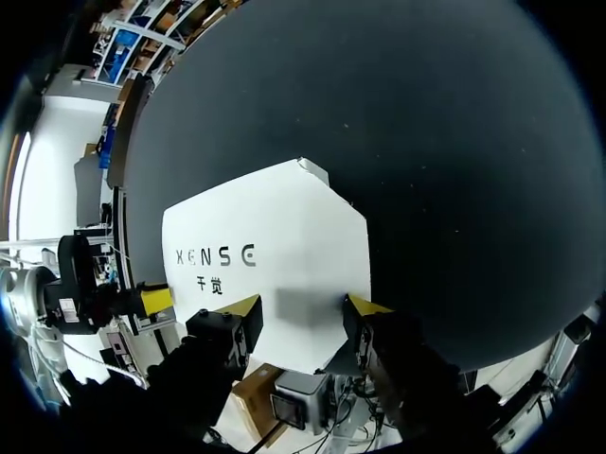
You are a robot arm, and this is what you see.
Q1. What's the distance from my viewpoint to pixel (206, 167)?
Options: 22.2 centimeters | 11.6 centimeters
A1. 22.2 centimeters

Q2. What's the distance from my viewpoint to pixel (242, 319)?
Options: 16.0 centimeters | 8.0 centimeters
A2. 8.0 centimeters

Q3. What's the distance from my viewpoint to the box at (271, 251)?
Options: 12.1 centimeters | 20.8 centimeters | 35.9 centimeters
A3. 12.1 centimeters

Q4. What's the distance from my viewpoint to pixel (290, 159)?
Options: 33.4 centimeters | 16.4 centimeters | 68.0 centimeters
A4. 16.4 centimeters

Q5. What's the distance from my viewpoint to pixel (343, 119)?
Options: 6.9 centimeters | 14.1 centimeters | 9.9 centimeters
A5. 14.1 centimeters

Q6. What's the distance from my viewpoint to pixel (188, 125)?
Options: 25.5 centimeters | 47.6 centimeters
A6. 25.5 centimeters

